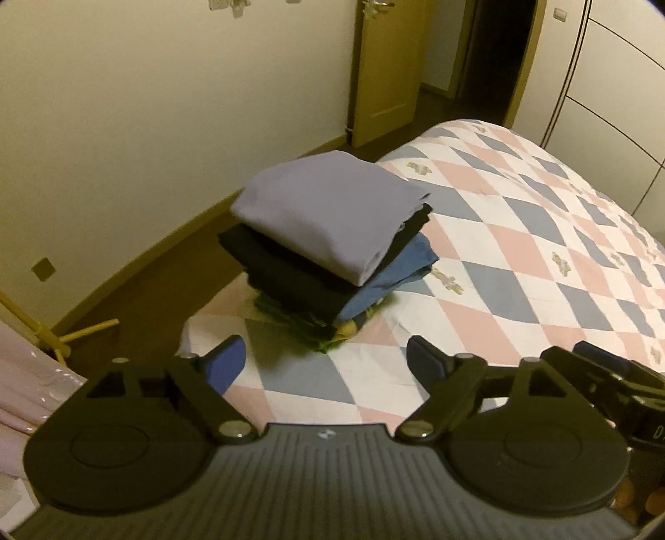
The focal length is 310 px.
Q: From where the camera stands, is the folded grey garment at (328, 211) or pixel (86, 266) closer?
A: The folded grey garment at (328, 211) is closer.
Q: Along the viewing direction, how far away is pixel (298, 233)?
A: Close to 36.9 centimeters.
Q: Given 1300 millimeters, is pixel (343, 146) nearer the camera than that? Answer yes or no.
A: No
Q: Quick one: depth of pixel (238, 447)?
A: About 5.4 centimeters from the camera.
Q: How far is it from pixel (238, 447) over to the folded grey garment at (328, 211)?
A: The distance is about 34.4 centimeters.
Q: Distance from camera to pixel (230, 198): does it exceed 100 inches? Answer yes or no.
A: No
